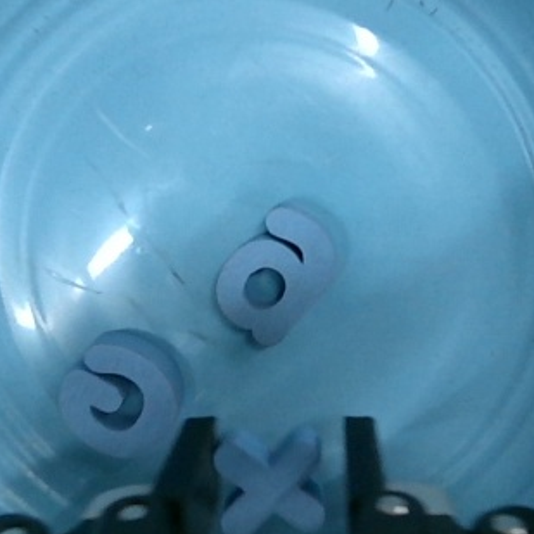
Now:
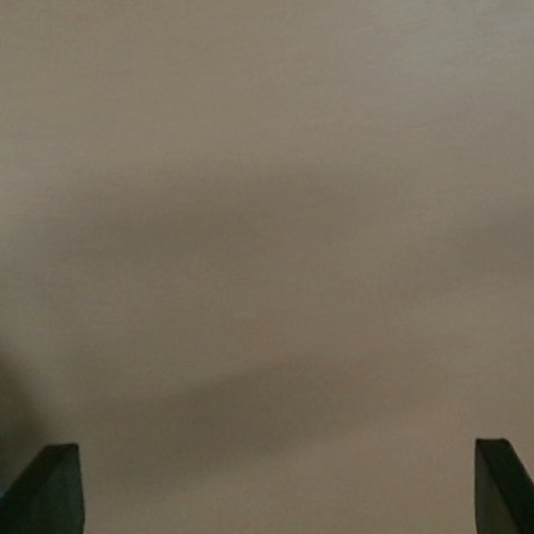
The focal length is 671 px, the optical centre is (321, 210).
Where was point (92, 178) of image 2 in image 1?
out of view
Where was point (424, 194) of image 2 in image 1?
out of view
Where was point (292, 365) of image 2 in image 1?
out of view
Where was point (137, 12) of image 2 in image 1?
out of view
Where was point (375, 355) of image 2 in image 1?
out of view
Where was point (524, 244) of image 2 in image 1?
out of view
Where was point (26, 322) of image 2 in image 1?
out of view
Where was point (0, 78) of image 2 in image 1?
out of view
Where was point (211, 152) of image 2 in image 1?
out of view
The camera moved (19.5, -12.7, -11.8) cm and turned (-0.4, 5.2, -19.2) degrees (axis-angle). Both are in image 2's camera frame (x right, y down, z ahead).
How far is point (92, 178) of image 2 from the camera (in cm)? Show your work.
In image 1: out of view, so can't triangulate
Estimated depth ≈ 28.0 cm
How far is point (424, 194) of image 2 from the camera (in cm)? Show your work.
In image 1: out of view, so can't triangulate
Estimated depth ≈ 28.4 cm
